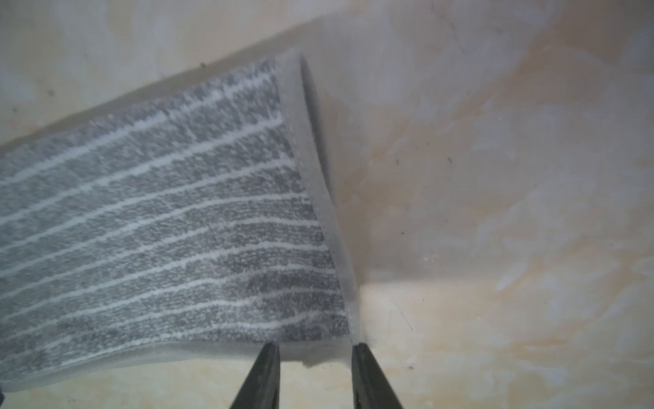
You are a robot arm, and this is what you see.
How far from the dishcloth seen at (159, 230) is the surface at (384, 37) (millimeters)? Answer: 117 millimeters
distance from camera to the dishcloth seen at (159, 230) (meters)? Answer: 0.100 meters
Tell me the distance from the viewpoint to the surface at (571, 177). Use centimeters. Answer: 9.2 centimeters
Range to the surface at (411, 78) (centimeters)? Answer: 8.8 centimeters
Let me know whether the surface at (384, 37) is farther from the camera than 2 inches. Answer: Yes
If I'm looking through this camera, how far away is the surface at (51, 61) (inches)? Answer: 4.0 inches
